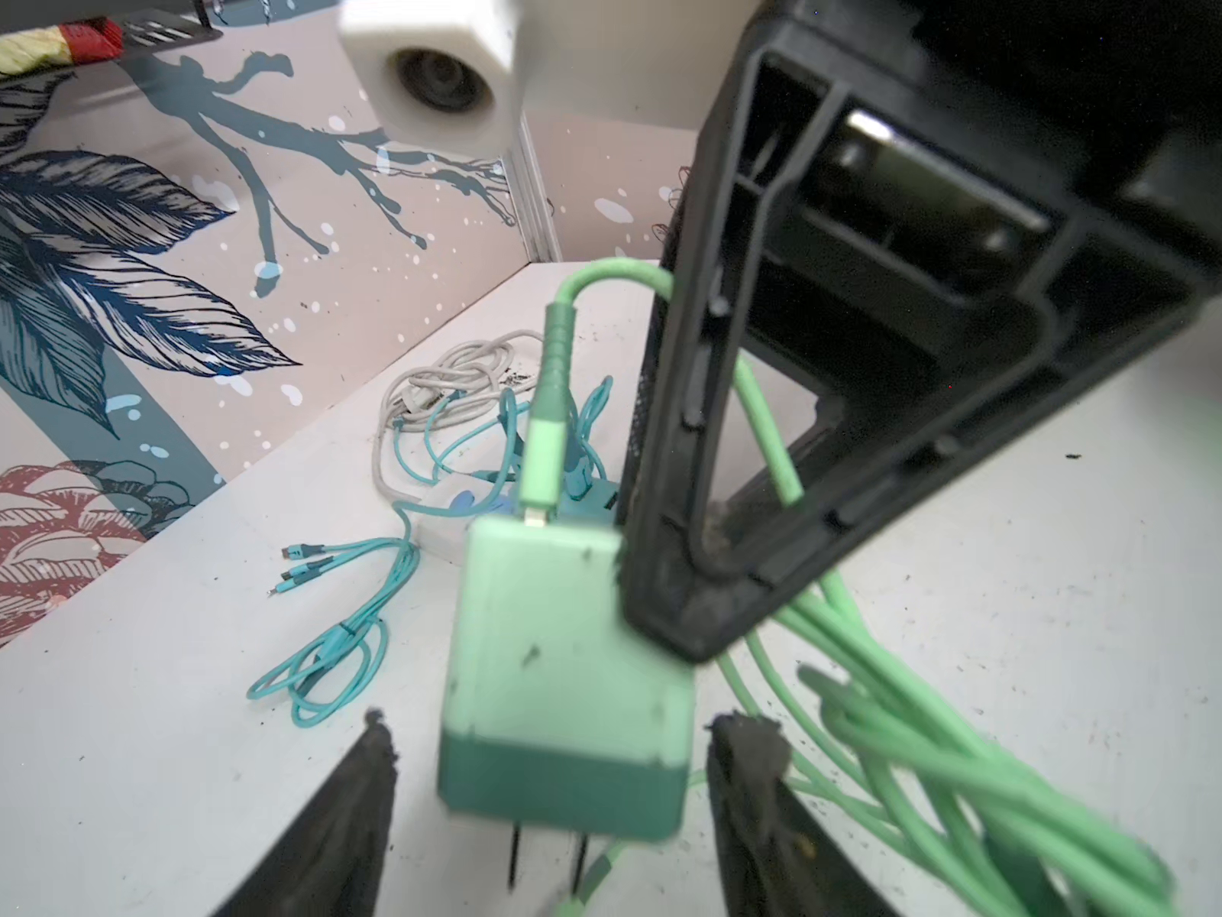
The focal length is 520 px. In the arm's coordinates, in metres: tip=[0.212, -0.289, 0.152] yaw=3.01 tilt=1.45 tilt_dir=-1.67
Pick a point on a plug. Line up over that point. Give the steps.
Plug: at (553, 659)
Spot straight below the gripper: (541, 745)
Gap right in the picture ≈ 0.008 m
Gap up in the picture ≈ 0.000 m
Picture right, in the arm's axes = (cos(yaw), sin(yaw)) = (cos(3.01), sin(3.01)) = (-0.991, 0.131)
Picture up, in the arm's axes = (-sin(yaw), cos(yaw)) = (-0.131, -0.991)
Move = gap right × picture right + gap up × picture up = 0.008 × (-0.991, 0.131) + 0.000 × (-0.131, -0.991) = (-0.008, 0.001) m
Goal = tip + move = (0.212, -0.289) + (-0.008, 0.001) = (0.204, -0.288) m
Distance to move = √((-0.008)² + 0.001²) = 0.008 m
Already lined up (within 0.02 m)? 0.008 < 0.02, so yes
